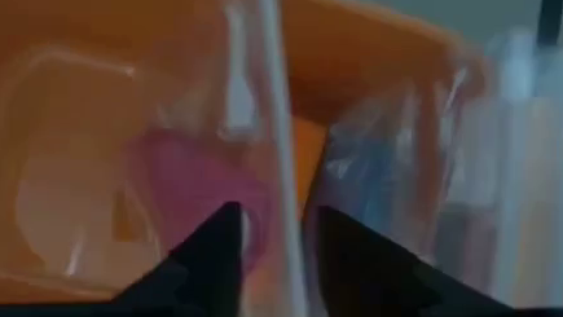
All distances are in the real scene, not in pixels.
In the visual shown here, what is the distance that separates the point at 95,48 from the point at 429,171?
0.203 meters

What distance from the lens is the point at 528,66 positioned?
0.530 ft

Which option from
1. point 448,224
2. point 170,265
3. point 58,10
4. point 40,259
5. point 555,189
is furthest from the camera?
point 40,259

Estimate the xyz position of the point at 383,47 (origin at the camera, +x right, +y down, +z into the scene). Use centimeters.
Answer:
(4.5, -4.9, 19.0)

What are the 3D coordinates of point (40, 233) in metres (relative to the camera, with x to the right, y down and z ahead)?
(-0.147, 0.046, 0.243)

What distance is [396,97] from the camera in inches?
7.91

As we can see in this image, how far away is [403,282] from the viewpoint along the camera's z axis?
2.68 inches

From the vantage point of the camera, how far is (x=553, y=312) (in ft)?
0.128

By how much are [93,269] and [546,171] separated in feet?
0.780

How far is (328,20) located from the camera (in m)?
0.175

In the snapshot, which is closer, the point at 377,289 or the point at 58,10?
the point at 377,289

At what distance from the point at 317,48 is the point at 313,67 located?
0.071 ft

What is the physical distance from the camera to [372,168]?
203 millimetres

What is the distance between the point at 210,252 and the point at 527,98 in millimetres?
139

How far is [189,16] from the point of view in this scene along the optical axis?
0.189 m

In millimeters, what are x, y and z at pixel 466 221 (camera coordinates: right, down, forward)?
(70, 24, 168)

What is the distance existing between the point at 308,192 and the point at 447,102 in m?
0.081

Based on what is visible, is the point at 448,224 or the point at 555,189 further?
the point at 448,224

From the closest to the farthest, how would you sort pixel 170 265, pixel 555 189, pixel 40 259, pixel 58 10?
pixel 170 265 → pixel 555 189 → pixel 58 10 → pixel 40 259

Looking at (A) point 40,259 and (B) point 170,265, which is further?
(A) point 40,259

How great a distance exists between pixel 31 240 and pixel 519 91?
0.861 ft

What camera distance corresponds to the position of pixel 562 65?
15.5cm

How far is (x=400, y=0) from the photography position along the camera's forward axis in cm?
31.6
